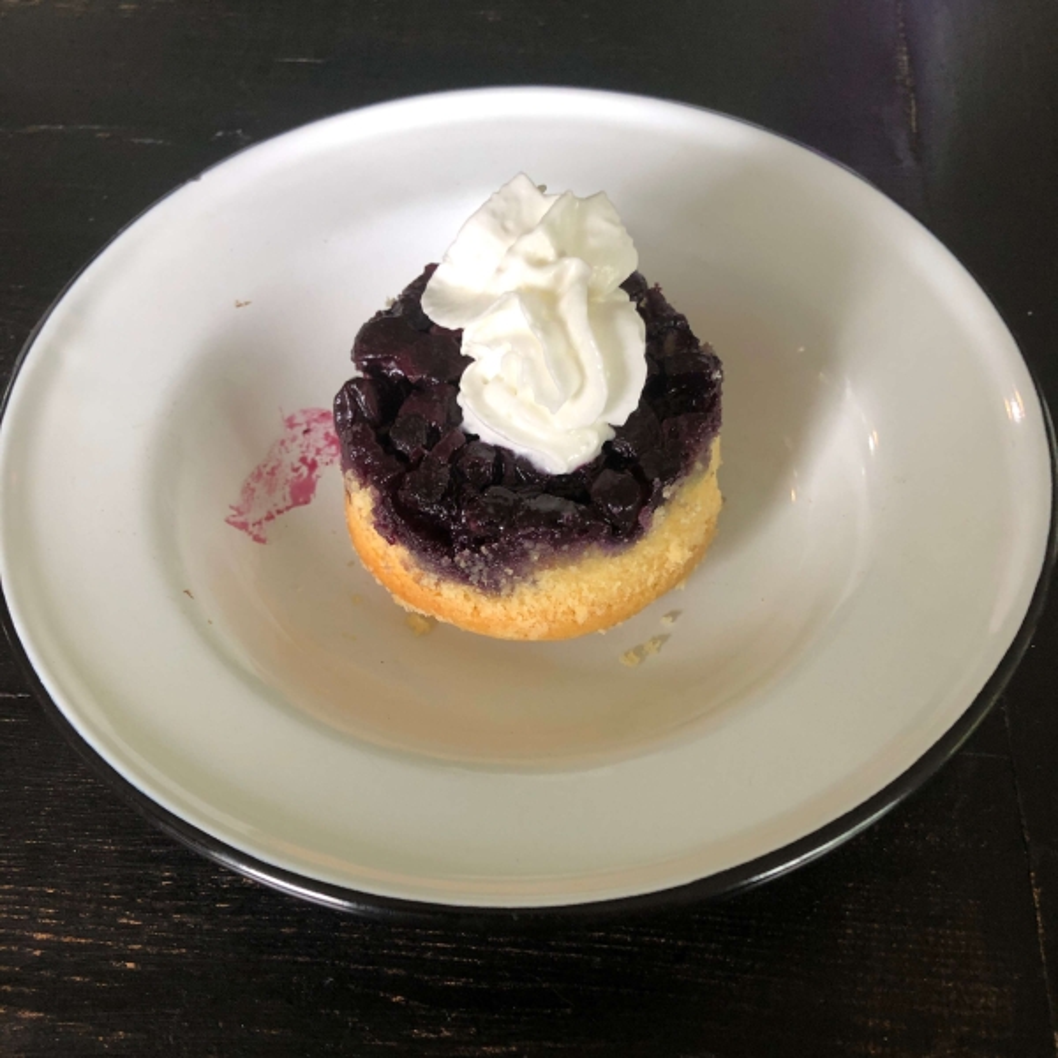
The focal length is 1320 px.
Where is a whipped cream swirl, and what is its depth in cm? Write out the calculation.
Pixel: (543, 321)
Edges: (522, 173), (565, 473)
Apparent size = √((565 - 522)² + (473 - 173)²) = 303 px
Physical size ≈ 6.1 cm
Depth = focal length × physical size / apparent size = 1320 × 6.1 / 303 = 26.6 cm
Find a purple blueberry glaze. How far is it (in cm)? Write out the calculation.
Pixel: (498, 484)
Edges: (342, 452), (716, 434)
Apparent size = √((716 - 342)² + (452 - 434)²) = 374 px
Physical size ≈ 7.8 cm
Depth = focal length × physical size / apparent size = 1320 × 7.8 / 374 = 27.5 cm
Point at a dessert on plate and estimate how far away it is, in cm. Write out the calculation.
Pixel: (529, 429)
Edges: (519, 637), (543, 193)
Apparent size = √((543 - 519)² + (637 - 193)²) = 445 px
Physical size ≈ 9.2 cm
Depth = focal length × physical size / apparent size = 1320 × 9.2 / 445 = 27.3 cm
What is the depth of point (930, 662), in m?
0.25
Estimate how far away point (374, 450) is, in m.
0.28
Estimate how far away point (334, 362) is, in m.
0.33
